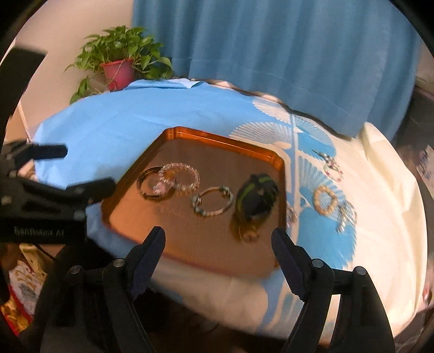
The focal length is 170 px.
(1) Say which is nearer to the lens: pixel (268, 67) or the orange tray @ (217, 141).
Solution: Checking pixel (268, 67) against the orange tray @ (217, 141), the one with less depth is the orange tray @ (217, 141).
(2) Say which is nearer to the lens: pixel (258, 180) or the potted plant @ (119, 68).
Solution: Checking pixel (258, 180) against the potted plant @ (119, 68), the one with less depth is pixel (258, 180).
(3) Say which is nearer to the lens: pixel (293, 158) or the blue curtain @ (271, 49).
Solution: Checking pixel (293, 158) against the blue curtain @ (271, 49), the one with less depth is pixel (293, 158).
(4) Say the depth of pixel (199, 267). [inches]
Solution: Along the camera's viewing axis, pixel (199, 267) is 6.9 inches out.
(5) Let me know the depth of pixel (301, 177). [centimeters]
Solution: The z-distance from the camera to pixel (301, 177) is 31.2 centimeters.
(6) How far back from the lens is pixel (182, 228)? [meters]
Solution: Measured from the camera, pixel (182, 228) is 0.210 meters away.
